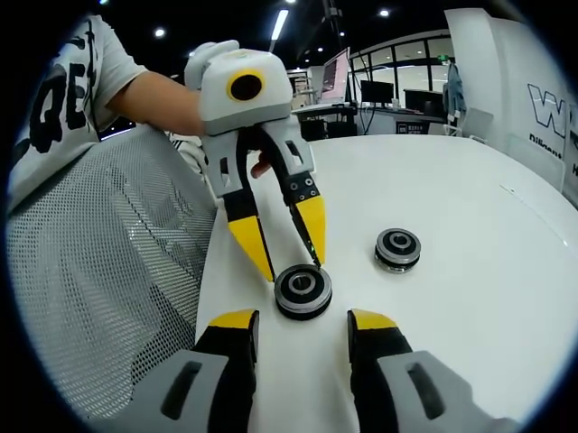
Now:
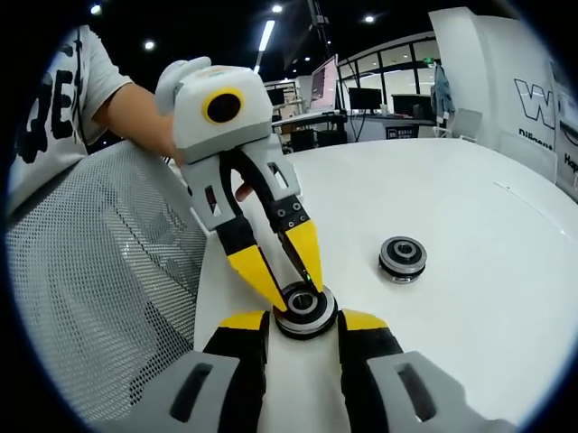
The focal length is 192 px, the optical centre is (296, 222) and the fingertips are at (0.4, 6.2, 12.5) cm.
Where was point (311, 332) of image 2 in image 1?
[308, 312]
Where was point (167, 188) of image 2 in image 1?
[177, 173]
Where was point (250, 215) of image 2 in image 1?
[264, 200]
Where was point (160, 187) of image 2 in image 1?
[170, 172]
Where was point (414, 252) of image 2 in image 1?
[409, 243]
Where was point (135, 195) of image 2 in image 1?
[145, 179]
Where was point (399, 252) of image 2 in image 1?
[394, 243]
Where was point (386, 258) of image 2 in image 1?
[381, 248]
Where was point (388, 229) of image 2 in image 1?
[388, 222]
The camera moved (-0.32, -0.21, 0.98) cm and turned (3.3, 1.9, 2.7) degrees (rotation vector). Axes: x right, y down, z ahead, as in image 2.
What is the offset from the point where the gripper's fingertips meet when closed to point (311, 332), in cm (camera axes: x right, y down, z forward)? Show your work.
Same point in image 1: (308, 312)
Lens distortion: too large to triangulate
Depth ≈ 10.4 cm
Right of the camera ≈ 0.9 cm
Down from the camera ≈ 6.9 cm
Offset = (right, down, depth) - fingertips = (0.9, 6.9, 10.4) - (0.4, 6.2, 12.5) = (0.5, 0.7, -2.1) cm
Between the fingers? yes
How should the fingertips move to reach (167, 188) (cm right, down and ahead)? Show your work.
Same point in image 1: (177, 173)
Lens distortion: too large to triangulate
Depth ≈ 22.1 cm
Right of the camera ≈ -18.0 cm
Down from the camera ≈ -4.6 cm
Offset = (right, down, depth) - fingertips = (-18.0, -4.6, 22.1) - (0.4, 6.2, 12.5) = (-18.4, -10.8, 9.6) cm
Between the fingers? no
